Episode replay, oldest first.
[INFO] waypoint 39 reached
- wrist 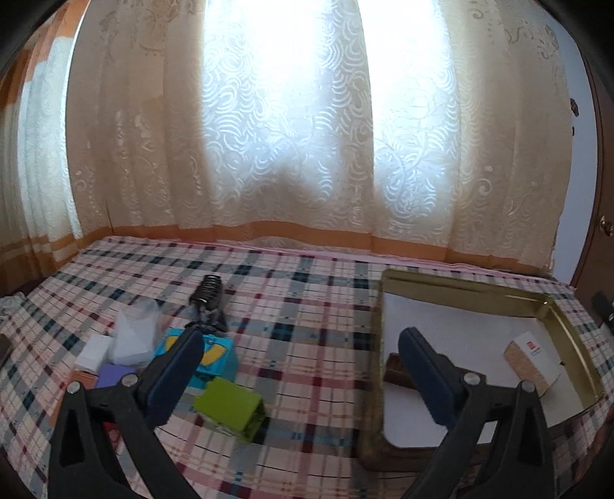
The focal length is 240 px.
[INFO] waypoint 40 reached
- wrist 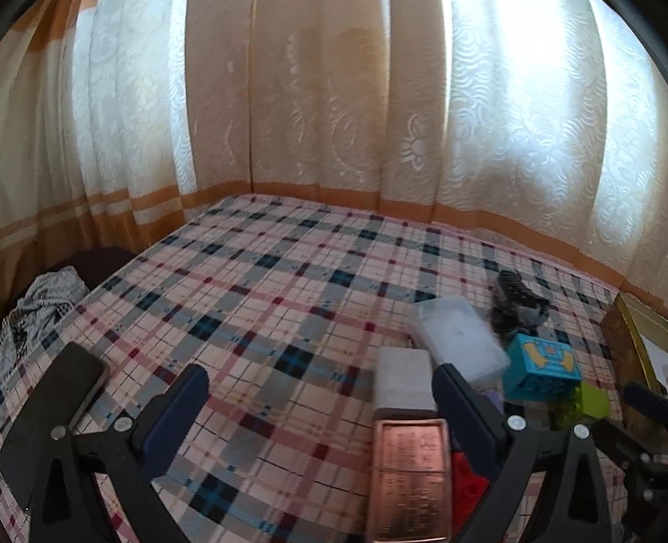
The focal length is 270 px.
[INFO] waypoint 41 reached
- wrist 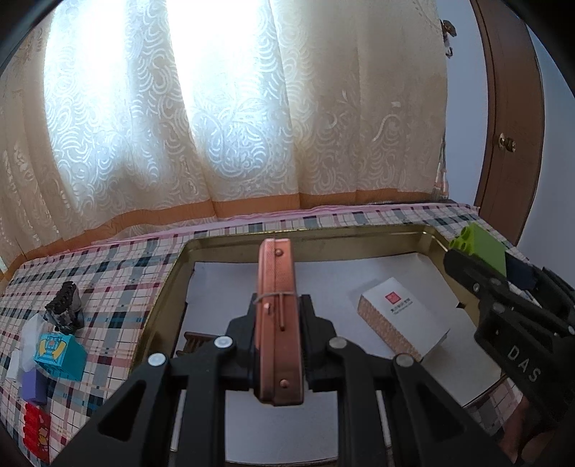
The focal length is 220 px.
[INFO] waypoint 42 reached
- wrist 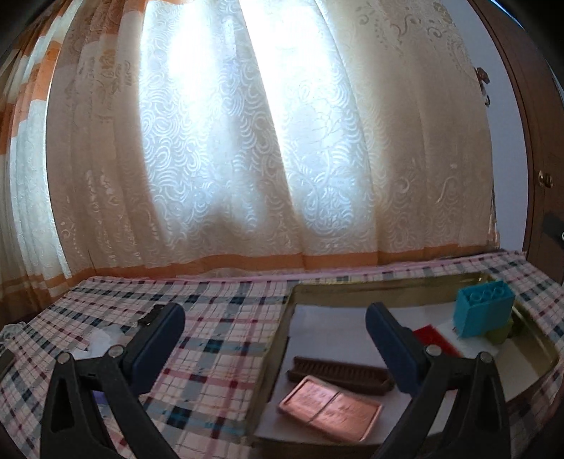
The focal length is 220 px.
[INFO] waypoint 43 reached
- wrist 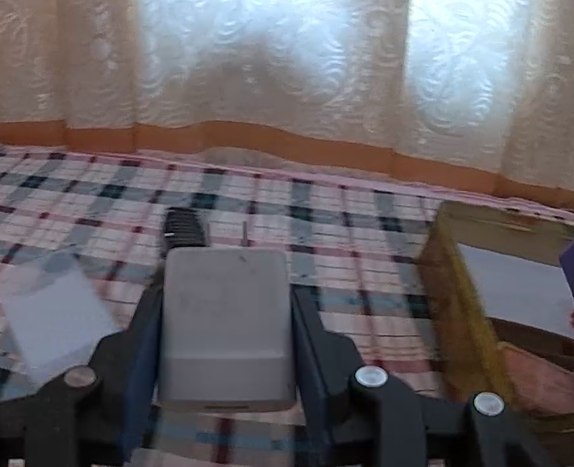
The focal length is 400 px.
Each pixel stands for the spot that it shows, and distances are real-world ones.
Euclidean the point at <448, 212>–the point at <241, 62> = 25.2 cm
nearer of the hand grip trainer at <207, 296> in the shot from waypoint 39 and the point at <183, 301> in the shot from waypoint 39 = The hand grip trainer at <207, 296> in the shot from waypoint 39
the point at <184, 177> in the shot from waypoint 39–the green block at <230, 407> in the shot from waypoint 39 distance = 37.1 cm
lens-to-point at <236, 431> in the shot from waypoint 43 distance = 17.3 cm
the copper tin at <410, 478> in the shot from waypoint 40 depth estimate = 9.9 cm
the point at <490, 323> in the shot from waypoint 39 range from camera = 22.0 cm
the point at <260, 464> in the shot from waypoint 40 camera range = 11.6 cm
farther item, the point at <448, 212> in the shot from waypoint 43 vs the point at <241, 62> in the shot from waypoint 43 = The point at <241, 62> in the shot from waypoint 43
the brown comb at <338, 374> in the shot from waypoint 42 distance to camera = 15.5 cm
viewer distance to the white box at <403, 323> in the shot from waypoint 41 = 14.1 cm
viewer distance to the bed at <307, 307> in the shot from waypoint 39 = 27.0 cm
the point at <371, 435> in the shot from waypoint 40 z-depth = 13.6 cm
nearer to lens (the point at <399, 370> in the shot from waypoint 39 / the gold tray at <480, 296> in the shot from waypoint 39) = The point at <399, 370> in the shot from waypoint 39
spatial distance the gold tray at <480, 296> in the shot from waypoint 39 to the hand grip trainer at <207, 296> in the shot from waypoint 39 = 31.7 cm
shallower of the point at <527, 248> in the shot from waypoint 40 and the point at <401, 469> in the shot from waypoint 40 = The point at <401, 469> in the shot from waypoint 40
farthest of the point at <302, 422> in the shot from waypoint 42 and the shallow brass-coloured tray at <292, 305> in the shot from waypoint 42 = The shallow brass-coloured tray at <292, 305> in the shot from waypoint 42
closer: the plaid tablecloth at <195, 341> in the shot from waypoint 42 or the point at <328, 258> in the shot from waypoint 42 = The plaid tablecloth at <195, 341> in the shot from waypoint 42
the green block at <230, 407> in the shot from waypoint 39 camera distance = 12.6 cm
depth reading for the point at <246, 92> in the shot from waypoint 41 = 23.9 cm
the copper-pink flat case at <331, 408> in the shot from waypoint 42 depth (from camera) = 11.6 cm
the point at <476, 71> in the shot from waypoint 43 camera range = 35.7 cm
